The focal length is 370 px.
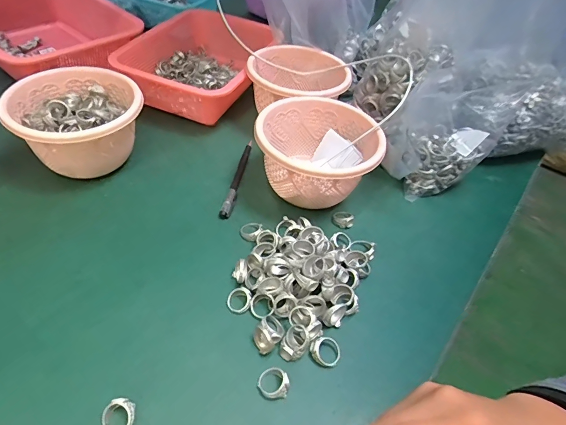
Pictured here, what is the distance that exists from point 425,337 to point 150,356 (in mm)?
259

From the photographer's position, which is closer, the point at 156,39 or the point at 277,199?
the point at 277,199

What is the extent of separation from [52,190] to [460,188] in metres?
0.531

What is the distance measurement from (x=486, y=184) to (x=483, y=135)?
0.091 metres

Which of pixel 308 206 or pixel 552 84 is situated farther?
pixel 552 84

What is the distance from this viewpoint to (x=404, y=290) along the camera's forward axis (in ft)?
1.311

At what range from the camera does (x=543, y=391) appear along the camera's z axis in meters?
0.237

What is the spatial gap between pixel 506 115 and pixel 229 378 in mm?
503

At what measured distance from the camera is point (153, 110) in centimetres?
55.8

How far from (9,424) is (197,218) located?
247mm

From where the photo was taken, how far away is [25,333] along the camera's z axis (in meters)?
0.312

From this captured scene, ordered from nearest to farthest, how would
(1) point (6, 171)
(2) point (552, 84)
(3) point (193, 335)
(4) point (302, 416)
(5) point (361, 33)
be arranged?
(4) point (302, 416) → (3) point (193, 335) → (1) point (6, 171) → (2) point (552, 84) → (5) point (361, 33)

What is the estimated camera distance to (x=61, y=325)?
32.0 centimetres

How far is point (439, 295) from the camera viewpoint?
403mm

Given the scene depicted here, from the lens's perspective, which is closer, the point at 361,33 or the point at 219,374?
the point at 219,374

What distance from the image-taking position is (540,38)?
545 mm

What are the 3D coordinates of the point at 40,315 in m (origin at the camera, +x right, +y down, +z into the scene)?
(-0.222, 0.094, 0.323)

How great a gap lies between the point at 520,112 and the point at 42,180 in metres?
0.629

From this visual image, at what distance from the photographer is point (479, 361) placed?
1.168 metres

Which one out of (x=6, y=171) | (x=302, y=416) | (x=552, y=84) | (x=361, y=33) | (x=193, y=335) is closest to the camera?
(x=302, y=416)

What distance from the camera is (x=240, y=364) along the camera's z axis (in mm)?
319

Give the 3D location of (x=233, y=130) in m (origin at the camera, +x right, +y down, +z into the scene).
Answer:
(-0.077, -0.127, 0.565)

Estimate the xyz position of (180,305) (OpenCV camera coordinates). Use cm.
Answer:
(-10.0, 9.0, 35.0)
